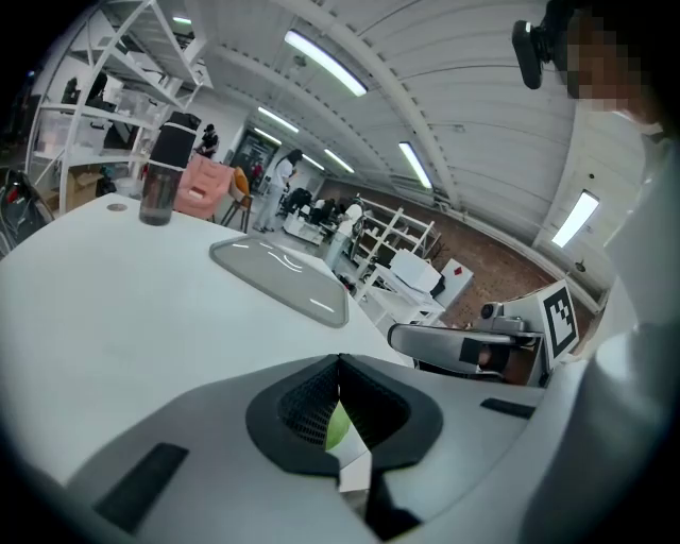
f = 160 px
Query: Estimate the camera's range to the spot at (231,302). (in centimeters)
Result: 24 cm
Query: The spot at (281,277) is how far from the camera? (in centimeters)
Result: 39 cm
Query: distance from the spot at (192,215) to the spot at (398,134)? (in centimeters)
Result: 355 cm
